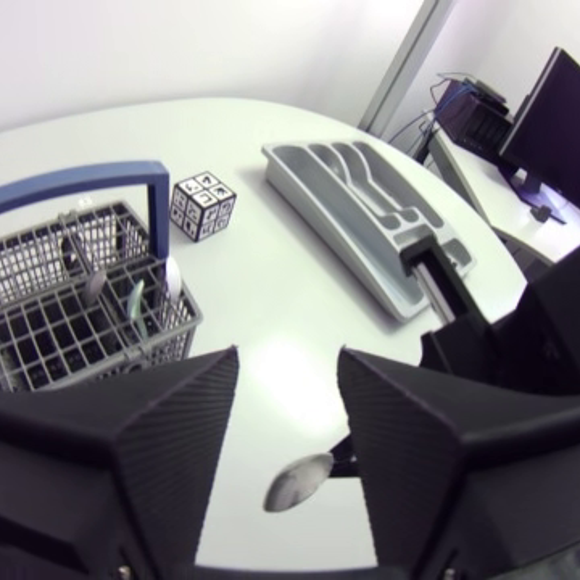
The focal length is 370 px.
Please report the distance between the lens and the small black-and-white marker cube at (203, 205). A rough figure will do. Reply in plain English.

The camera is separated from the small black-and-white marker cube at (203, 205) by 44 cm.

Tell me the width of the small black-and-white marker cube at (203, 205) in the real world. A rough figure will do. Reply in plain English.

The physical width of the small black-and-white marker cube at (203, 205) comes out to 9 cm.

